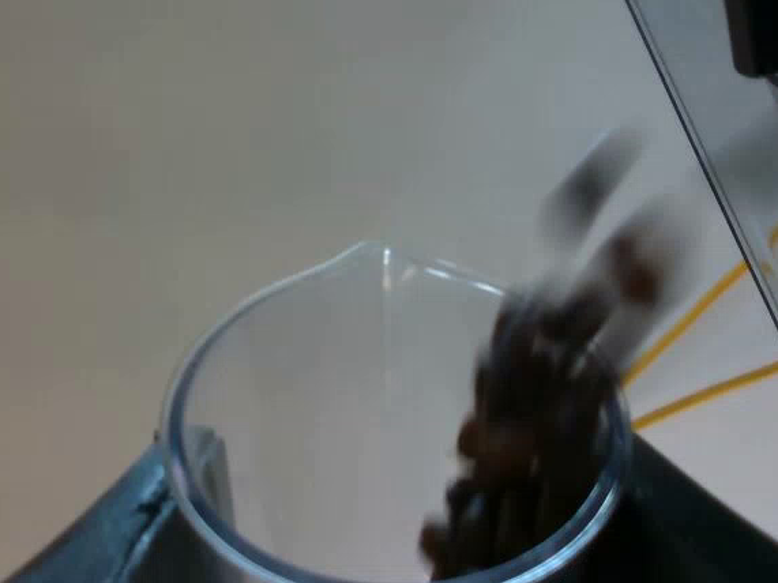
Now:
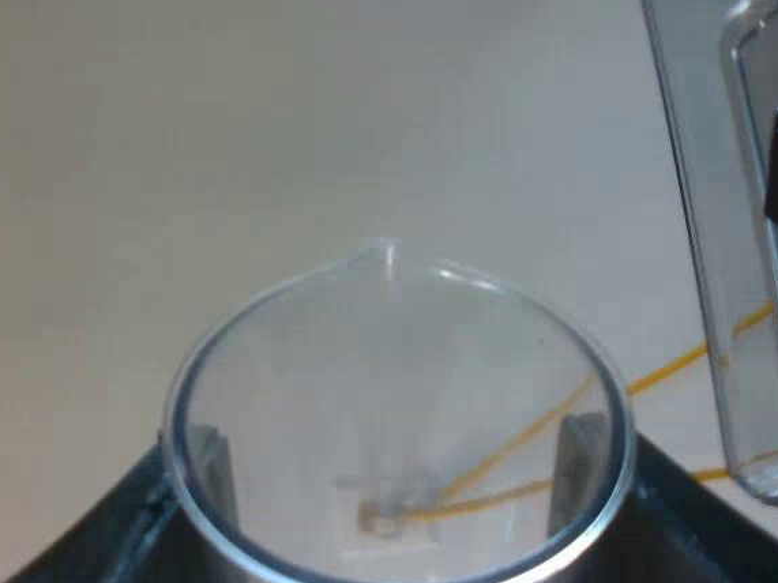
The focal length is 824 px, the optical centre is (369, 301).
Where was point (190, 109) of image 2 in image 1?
[213, 130]
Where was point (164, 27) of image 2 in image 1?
[168, 59]
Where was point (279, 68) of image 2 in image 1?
[287, 64]
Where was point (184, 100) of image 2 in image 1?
[205, 122]
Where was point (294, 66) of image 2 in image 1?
[301, 57]
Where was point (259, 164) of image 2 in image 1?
[292, 163]
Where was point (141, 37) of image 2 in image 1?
[149, 75]
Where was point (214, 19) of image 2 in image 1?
[213, 36]
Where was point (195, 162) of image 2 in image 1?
[231, 179]
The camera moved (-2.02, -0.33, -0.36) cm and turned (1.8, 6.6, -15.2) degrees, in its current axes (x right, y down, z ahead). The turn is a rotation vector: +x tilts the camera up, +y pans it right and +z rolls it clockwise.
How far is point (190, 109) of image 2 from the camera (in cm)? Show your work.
In image 1: (213, 130)
Lens distortion: small
Corrected for the turn = (213, 130) rotated by (-1.8, -6.6, 15.2) degrees = (163, 104)
Parallax in x = 163 − 190 = -27 px
Pixels from centre = 163 − 369 = -206 px
Depth = (focal length × move right − pixels from centre × move ahead) / parallax = (824 × (-2.02) − (-206) × (-0.36)) / (-27) = (-1664.48 − 74.16) / (-27) = -1738.64 / (-27) = 64.4 cm
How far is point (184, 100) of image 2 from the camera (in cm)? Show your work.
In image 1: (205, 122)
Lens distortion: small
Corrected for the turn = (205, 122) rotated by (-1.8, -6.6, 15.2) degrees = (157, 94)
Parallax in x = 157 − 184 = -27 px
Pixels from centre = 157 − 369 = -212 px
Depth = (focal length × move right − pixels from centre × move ahead) / parallax = (824 × (-2.02) − (-212) × (-0.36)) / (-27) = (-1664.48 − 76.32) / (-27) = -1740.8 / (-27) = 64.5 cm
